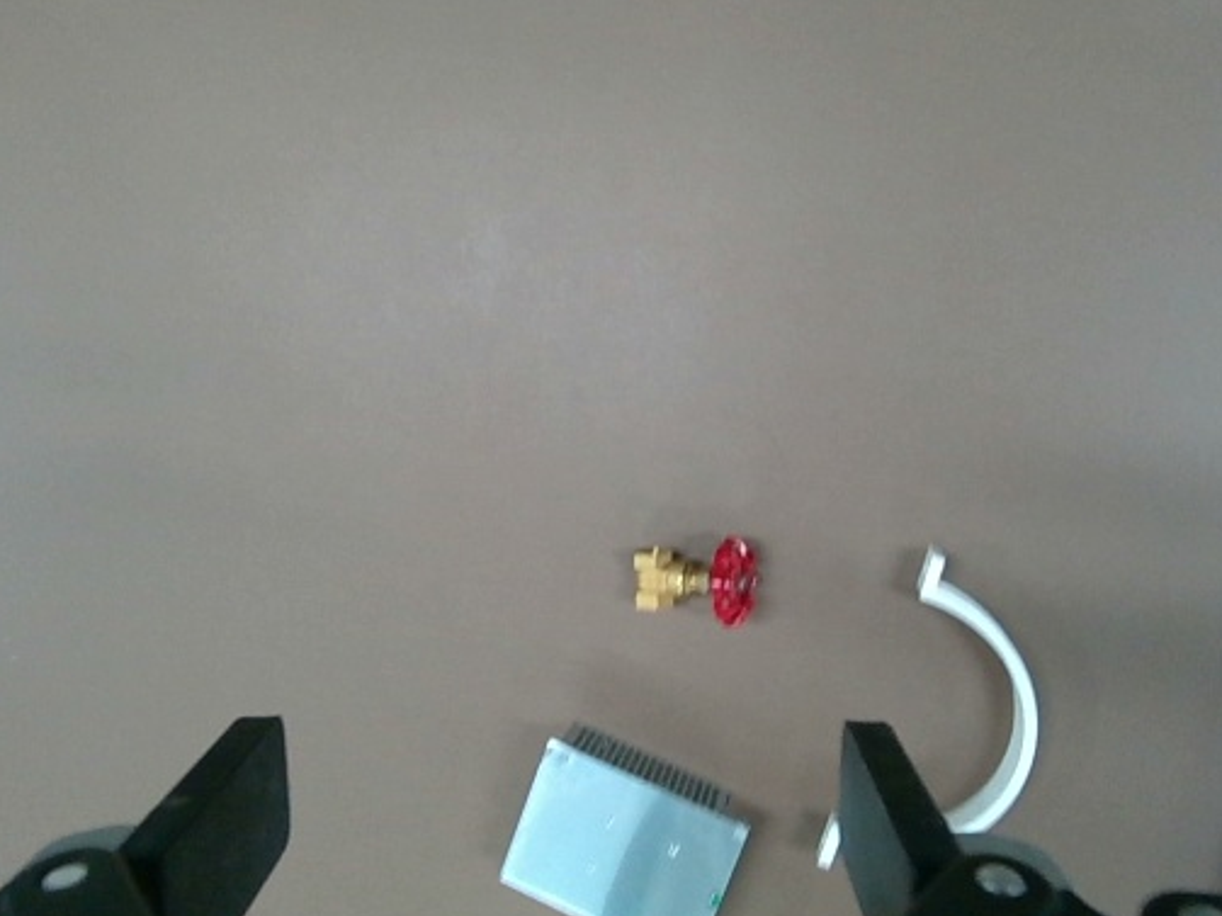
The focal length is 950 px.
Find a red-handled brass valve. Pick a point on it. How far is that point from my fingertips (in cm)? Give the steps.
Where the fingertips would meet: at (563, 772), depth ≈ 16.4 cm
Red-handled brass valve: at (671, 577), depth ≈ 56.4 cm
Forward = object depth - fingertip depth = 56.4 - 16.4 = 40.0 cm
Right of the fingertips ≈ 4.0 cm
Down from the fingertips ≈ 3.4 cm
Straight-line distance = √(forward² + right² + down²) = √(40.0² + 4.0² + 3.4²) = 40.3 cm
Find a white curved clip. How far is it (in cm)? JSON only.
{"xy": [989, 805], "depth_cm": 53.7}
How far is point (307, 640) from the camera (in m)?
0.639
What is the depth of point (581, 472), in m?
0.596
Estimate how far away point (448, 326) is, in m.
0.609
